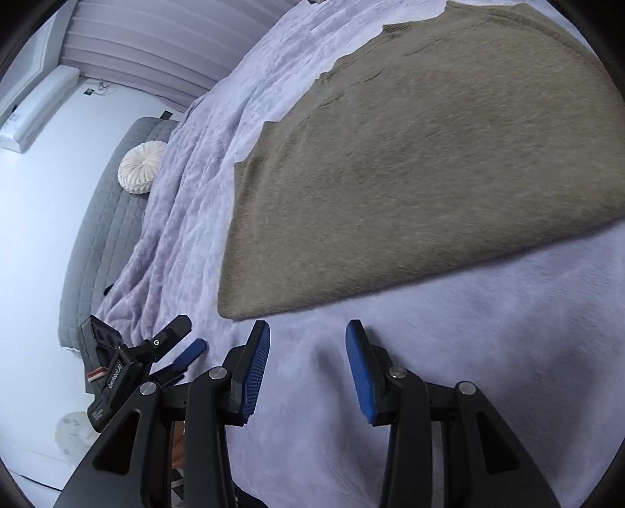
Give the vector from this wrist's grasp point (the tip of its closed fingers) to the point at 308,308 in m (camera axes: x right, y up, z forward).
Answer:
(0.000, 0.007, 0.040)

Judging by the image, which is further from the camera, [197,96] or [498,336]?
[197,96]

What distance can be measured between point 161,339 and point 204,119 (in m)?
1.21

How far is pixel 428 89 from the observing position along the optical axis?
0.11 metres

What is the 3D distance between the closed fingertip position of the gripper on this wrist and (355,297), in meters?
0.04

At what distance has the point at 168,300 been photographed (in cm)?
54.3

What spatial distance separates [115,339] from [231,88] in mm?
1093

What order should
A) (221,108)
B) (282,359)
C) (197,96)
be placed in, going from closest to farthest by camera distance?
(282,359) < (221,108) < (197,96)

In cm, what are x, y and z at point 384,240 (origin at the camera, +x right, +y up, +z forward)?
(4.3, 1.5, 12.7)

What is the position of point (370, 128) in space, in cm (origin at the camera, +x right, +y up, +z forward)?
(4.6, 9.8, 14.6)

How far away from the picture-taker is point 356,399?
118mm

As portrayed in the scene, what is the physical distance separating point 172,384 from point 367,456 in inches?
10.32

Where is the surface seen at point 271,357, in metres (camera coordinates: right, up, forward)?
(-0.028, -0.074, 0.185)

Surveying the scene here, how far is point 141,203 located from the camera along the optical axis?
108.4cm

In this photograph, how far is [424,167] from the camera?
11.6 centimetres

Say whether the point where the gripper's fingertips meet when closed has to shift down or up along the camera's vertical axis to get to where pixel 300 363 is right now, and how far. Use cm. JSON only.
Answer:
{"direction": "down", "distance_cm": 3.1}

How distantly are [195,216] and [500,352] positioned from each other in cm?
58.2

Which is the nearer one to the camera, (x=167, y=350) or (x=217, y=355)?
(x=167, y=350)

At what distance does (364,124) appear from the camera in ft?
0.50

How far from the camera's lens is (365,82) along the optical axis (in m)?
0.17

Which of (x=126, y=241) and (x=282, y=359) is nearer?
(x=282, y=359)

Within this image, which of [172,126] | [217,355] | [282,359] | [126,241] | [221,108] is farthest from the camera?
[172,126]

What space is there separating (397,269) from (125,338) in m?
0.87

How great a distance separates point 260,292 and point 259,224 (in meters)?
0.08

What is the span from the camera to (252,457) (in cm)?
16.6

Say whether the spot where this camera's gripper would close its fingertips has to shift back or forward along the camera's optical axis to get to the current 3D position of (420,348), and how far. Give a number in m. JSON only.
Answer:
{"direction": "back", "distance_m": 0.028}

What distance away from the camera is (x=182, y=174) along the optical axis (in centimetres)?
81.8
